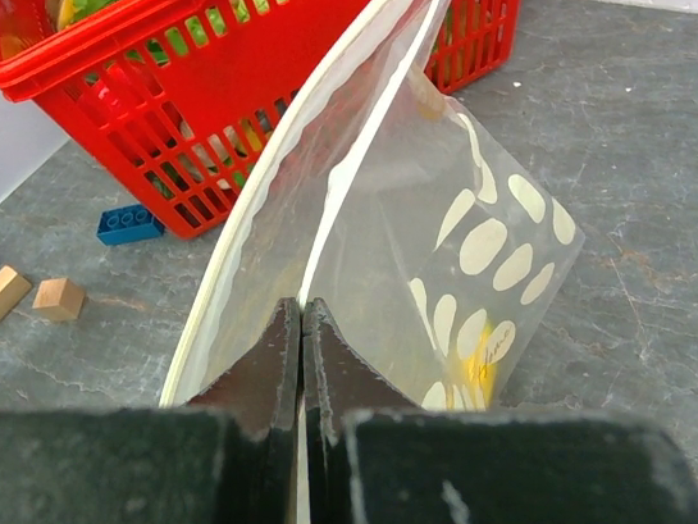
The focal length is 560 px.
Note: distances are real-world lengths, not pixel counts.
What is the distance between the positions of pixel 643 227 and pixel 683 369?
0.378 ft

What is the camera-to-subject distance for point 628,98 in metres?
0.52

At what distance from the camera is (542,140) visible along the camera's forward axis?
50.9 cm

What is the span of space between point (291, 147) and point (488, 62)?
44.8 cm

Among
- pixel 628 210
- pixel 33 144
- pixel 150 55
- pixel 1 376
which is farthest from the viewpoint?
pixel 33 144

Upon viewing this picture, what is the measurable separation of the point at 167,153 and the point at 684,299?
39.5 cm

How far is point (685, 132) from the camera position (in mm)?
481

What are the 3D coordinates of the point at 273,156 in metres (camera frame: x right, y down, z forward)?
(-0.022, -0.030, 0.159)

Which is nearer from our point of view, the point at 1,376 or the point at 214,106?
the point at 214,106

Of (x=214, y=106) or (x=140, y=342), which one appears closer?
(x=214, y=106)

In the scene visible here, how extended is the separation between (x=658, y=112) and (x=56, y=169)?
642 millimetres

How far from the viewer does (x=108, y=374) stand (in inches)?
18.32

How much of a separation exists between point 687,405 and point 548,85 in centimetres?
31.8

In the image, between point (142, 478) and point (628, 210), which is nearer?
point (142, 478)

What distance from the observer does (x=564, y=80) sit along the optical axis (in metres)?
0.55

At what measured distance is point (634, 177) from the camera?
0.47 m

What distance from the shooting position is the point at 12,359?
49.7 centimetres

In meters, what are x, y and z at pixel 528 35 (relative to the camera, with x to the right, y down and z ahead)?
(0.189, -0.241, 0.594)

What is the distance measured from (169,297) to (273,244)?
0.36m

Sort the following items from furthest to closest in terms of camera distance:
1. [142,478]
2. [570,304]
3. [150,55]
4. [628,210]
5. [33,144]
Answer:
[33,144] > [628,210] > [570,304] > [150,55] > [142,478]

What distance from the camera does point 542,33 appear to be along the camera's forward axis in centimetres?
59.0

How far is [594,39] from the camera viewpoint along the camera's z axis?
1.863 feet

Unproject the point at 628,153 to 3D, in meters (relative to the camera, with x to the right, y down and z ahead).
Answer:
(0.235, -0.092, 0.482)
